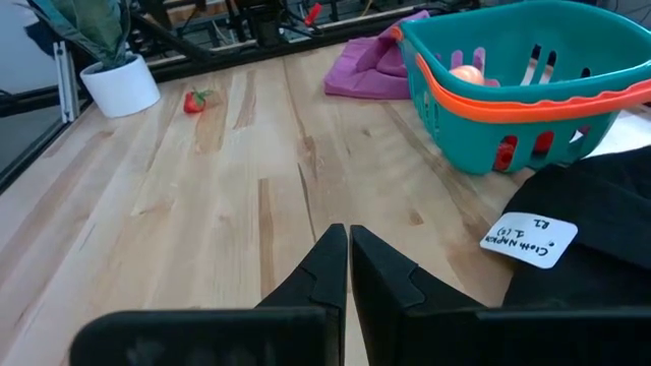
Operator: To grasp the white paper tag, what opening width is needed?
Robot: My estimate is 47 mm.
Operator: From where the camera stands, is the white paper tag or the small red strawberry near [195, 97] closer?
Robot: the white paper tag
